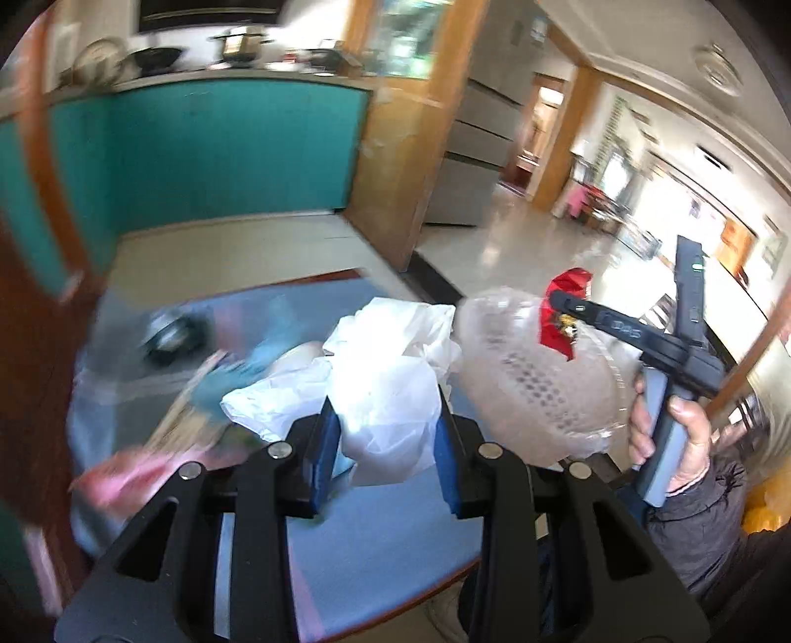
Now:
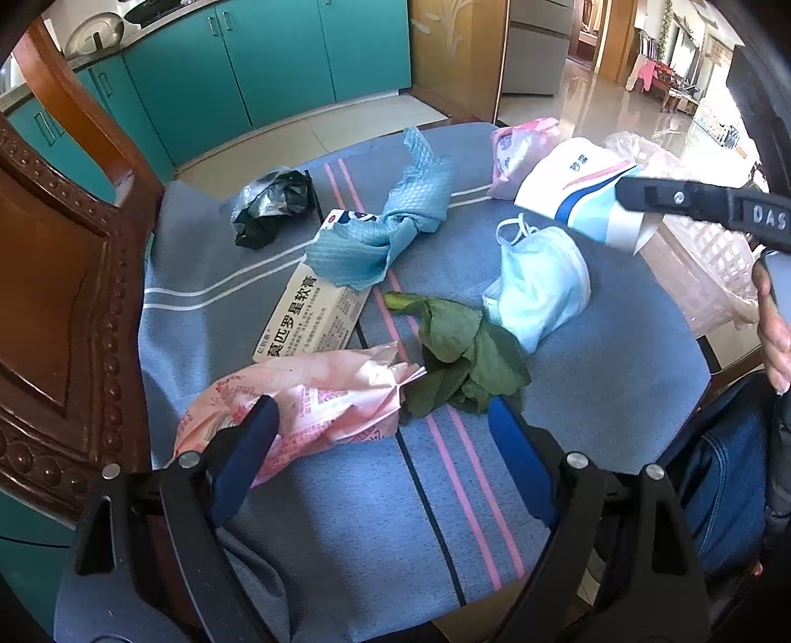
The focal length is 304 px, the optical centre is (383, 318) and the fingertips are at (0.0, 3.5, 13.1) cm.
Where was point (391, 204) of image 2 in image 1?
[254, 359]
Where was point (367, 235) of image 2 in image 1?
[228, 385]
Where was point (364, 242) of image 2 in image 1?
[228, 387]
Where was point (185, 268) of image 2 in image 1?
[105, 369]
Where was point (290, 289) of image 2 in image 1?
[174, 409]
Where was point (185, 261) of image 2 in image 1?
[106, 363]
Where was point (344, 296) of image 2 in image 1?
[208, 424]
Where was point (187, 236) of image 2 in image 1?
[110, 342]
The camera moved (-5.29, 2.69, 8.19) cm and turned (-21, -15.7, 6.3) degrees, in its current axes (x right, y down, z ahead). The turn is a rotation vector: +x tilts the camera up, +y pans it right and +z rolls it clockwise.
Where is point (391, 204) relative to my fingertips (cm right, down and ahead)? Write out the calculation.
Same point in image 1: (254, 359)
Lens distortion: too large to triangulate
Depth ≈ 20.8 cm
Right of the camera ≈ 0.6 cm
Down from the camera ≈ -8.2 cm
From the fingertips = (right, down, depth) - fingertips = (0.6, -8.2, 20.8) - (0.0, 3.5, 13.1) = (0.6, -11.7, 7.7) cm
Is that point where the fingertips would close? no
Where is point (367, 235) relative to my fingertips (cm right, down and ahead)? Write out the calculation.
Same point in image 1: (228, 385)
Lens distortion: too large to triangulate
Depth ≈ 19.6 cm
Right of the camera ≈ -1.1 cm
Down from the camera ≈ -5.5 cm
From the fingertips = (right, down, depth) - fingertips = (-1.1, -5.5, 19.6) - (0.0, 3.5, 13.1) = (-1.1, -9.0, 6.5) cm
Is that point where the fingertips would close? no
